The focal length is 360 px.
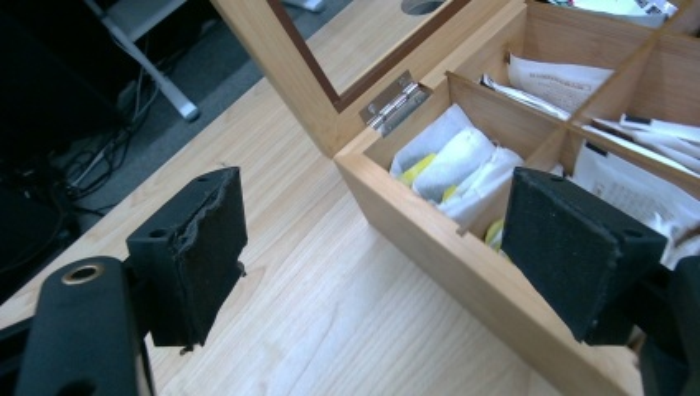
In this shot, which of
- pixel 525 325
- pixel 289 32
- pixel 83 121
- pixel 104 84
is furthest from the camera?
pixel 104 84

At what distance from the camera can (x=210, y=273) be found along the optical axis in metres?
0.08

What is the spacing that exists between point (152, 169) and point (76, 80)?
391mm

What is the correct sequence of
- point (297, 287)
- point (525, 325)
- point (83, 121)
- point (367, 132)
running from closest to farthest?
point (525, 325), point (367, 132), point (297, 287), point (83, 121)

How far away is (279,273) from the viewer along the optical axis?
25.2 centimetres

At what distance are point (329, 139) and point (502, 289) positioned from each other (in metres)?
0.11

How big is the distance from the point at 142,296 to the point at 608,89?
205 millimetres

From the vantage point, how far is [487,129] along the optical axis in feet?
0.66

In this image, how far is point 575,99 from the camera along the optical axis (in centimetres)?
20.6

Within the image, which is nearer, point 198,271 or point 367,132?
point 198,271

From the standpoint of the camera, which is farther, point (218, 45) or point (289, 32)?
point (218, 45)

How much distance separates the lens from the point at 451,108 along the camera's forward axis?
0.685ft

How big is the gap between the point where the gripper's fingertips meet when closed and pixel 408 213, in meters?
0.05

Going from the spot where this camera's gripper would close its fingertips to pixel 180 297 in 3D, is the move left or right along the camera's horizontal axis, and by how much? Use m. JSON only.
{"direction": "left", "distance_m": 0.042}

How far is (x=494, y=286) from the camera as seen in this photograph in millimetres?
134

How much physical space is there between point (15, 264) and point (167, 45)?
1.24 meters

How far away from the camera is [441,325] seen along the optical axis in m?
0.20

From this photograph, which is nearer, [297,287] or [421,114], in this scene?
[421,114]

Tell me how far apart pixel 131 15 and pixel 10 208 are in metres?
0.92

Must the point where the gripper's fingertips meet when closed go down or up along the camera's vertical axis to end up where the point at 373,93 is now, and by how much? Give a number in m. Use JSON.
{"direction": "up", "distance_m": 0.059}

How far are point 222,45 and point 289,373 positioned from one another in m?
1.93

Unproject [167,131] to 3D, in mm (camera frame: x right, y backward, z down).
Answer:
(-793, -1551, -293)

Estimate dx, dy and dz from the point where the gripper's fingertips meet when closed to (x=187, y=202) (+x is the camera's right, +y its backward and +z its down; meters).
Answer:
(-0.045, 0.033, -0.001)

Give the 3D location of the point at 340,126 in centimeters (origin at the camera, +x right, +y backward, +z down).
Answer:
(-0.5, -19.2, -3.9)

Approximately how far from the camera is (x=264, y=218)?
0.926ft

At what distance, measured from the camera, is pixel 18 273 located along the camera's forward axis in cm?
116.9

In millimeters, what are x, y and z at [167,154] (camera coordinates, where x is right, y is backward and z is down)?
(-749, -1467, -182)
